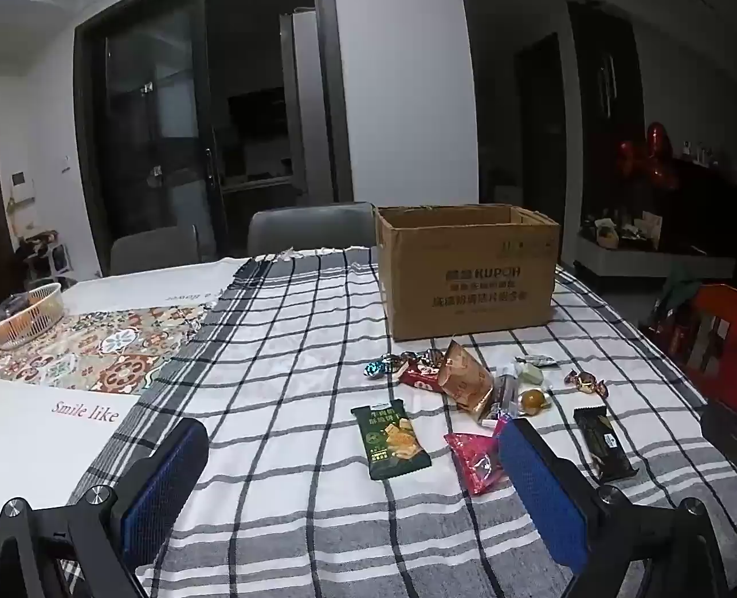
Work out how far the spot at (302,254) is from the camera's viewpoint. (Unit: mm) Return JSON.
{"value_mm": 883}
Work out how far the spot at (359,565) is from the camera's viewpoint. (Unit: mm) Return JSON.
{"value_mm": 189}
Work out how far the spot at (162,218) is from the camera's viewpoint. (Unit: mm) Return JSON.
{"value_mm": 1720}
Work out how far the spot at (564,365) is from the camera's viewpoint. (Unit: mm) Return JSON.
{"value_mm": 383}
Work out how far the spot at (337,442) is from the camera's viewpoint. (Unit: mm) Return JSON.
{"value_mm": 304}
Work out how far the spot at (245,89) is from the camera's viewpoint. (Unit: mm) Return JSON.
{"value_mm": 2812}
